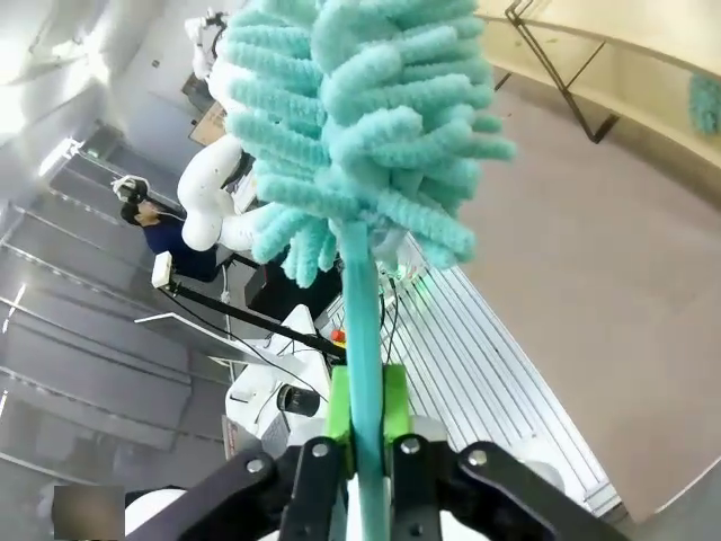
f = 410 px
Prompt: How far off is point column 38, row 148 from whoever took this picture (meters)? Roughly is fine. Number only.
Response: 3.2

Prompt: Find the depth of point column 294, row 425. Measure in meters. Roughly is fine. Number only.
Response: 1.2

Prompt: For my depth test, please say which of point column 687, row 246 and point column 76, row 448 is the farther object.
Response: point column 76, row 448

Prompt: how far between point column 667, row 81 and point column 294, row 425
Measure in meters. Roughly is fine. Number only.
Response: 1.3

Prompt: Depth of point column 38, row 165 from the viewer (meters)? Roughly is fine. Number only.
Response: 3.5

